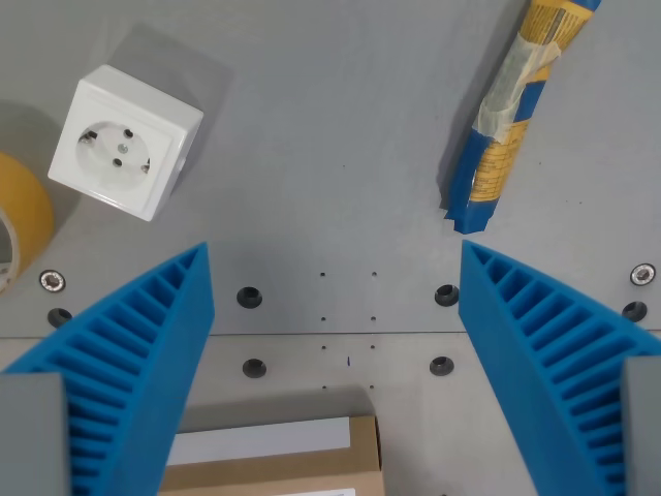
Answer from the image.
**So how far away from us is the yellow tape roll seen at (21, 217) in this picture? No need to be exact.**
Approx. 376 mm.

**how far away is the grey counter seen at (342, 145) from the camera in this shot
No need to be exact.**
Approx. 397 mm.

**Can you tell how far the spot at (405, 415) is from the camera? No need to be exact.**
Approx. 492 mm.

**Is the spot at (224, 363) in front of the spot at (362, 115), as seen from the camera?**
No.

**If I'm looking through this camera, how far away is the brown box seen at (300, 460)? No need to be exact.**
Approx. 447 mm.

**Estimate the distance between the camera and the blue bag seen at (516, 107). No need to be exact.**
Approx. 355 mm.

